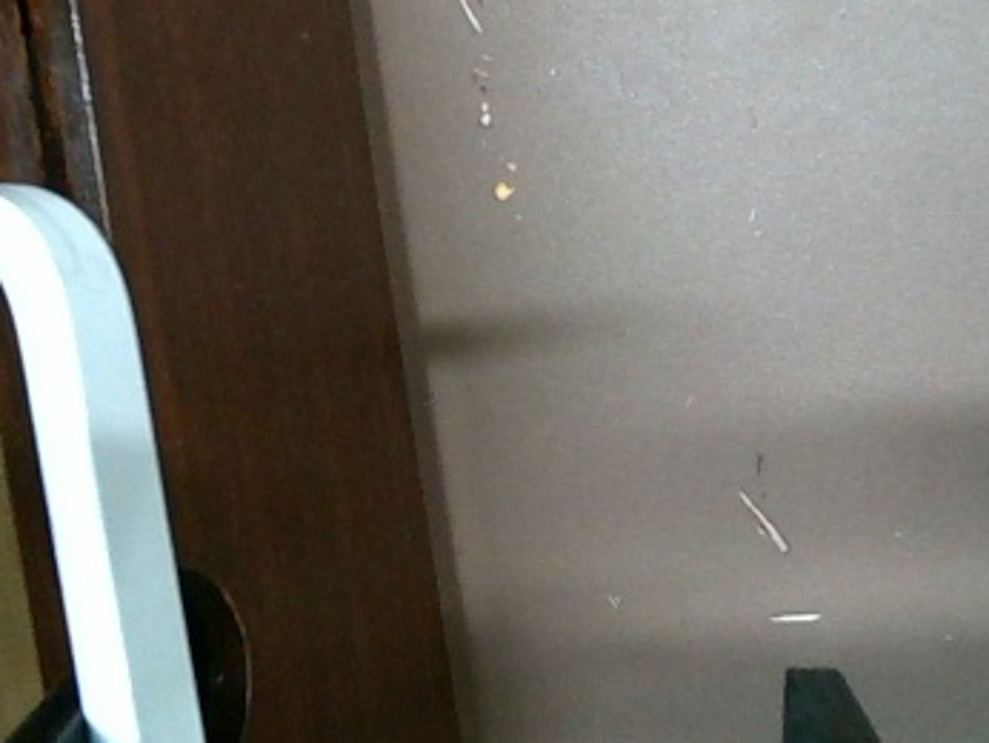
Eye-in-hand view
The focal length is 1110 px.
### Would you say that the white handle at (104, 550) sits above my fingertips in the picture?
yes

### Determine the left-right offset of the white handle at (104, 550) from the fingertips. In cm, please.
left 4.0

